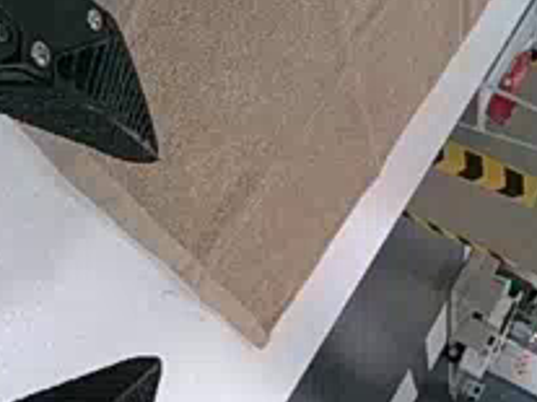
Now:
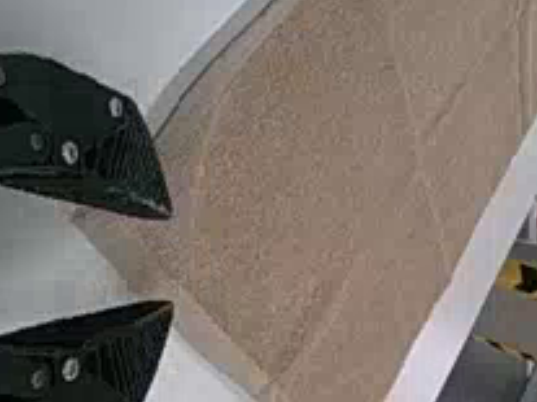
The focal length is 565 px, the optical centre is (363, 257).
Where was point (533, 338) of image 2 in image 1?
[471, 224]
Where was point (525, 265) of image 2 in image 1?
[470, 153]
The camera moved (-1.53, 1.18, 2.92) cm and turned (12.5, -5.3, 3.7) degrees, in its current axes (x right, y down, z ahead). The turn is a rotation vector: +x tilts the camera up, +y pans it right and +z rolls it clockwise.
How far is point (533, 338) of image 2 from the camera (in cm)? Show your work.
In image 1: (471, 224)
Lens distortion: small
Without the rotation = (471, 224) rotated by (-12.5, 5.3, -3.7) degrees = (529, 340)
Disparity in x = 529 - 533 = -4 px, too small to triangulate
Depth: about 272.5 cm
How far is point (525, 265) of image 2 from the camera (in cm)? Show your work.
In image 1: (470, 153)
Lens distortion: small
Without the rotation = (470, 153) rotated by (-12.5, 5.3, -3.7) degrees = (520, 268)
Disparity in x = 520 - 525 = -5 px, too small to triangulate
Depth: about 238.2 cm
